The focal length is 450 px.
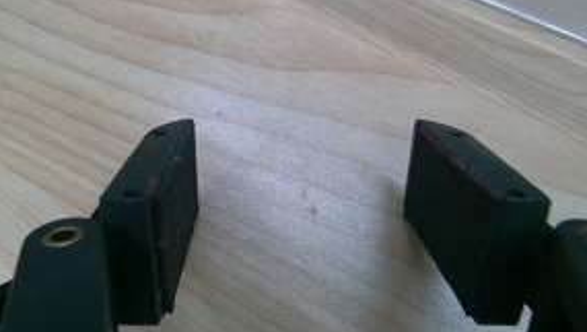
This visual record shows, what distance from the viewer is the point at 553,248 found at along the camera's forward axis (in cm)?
7.0

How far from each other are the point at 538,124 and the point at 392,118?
0.142 ft

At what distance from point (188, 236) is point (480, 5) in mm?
128

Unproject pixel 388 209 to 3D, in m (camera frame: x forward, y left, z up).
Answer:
(0.121, -0.025, -0.011)

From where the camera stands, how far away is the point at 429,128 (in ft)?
0.307

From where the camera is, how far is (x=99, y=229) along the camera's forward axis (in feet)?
0.210

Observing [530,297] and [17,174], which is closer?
[530,297]

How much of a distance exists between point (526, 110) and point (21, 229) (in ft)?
0.478

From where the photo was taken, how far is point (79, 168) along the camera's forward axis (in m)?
0.120

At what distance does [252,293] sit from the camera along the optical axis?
0.109 metres

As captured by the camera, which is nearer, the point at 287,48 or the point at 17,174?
the point at 17,174

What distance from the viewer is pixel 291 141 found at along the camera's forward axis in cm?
12.8

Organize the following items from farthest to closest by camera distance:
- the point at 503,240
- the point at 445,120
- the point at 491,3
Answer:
the point at 491,3, the point at 445,120, the point at 503,240

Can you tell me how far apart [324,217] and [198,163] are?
0.122 ft

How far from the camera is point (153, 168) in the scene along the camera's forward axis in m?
0.075

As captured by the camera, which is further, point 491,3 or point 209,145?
point 491,3

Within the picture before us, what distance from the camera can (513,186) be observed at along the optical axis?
0.072 metres

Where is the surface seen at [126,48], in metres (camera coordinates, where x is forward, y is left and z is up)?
(0.139, 0.054, 0.038)

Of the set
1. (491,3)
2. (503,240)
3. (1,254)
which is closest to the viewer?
(503,240)

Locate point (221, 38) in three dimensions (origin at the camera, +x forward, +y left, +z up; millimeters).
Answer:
(143, 24, 42)

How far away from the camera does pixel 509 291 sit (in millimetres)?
76

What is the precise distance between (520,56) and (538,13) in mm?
17

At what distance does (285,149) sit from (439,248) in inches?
2.08
